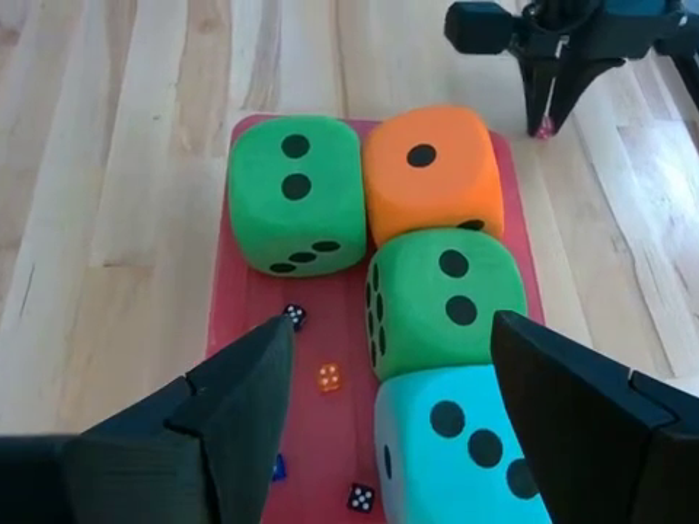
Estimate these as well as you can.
Prompt: Which horizontal direction in the image must a gripper holding the green die at <296, 203> go to deliver it to the orange die at <433, 184>, right or left?
Response: right

Prompt: A hand sweeping in sideways from the right side of the frame would come level with which one first, the teal die at <455, 475> or the green die at <296, 203>?
Response: the teal die

